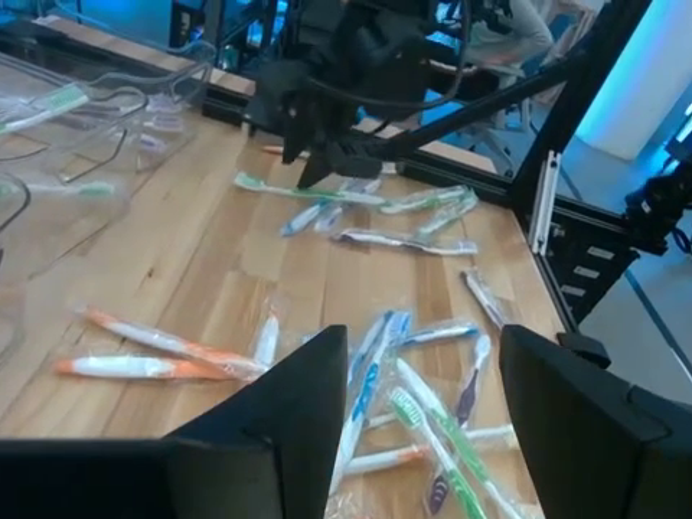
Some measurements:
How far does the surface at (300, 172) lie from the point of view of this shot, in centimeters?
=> 61.4 cm
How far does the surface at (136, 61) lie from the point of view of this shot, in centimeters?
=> 70.8 cm
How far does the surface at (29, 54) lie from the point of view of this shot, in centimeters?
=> 63.0 cm
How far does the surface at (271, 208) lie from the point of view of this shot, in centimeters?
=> 53.2 cm
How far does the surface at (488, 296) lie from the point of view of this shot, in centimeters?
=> 49.9 cm
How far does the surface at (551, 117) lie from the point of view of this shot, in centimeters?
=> 63.0 cm
